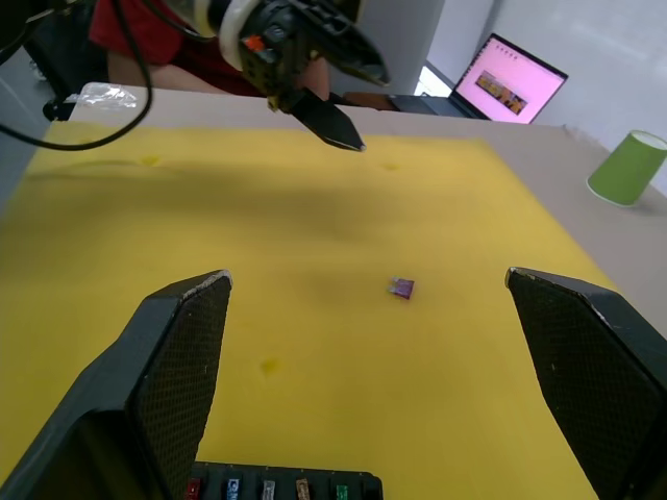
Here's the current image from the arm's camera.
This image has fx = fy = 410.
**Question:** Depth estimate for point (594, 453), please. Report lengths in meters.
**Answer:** 0.070

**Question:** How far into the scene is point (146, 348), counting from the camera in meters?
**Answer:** 0.063

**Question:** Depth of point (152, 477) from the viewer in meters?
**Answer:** 0.062

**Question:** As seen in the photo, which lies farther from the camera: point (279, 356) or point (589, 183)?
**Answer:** point (589, 183)

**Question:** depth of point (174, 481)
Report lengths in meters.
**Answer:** 0.067

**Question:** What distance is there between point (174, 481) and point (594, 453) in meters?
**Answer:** 0.071

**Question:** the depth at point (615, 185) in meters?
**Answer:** 0.530

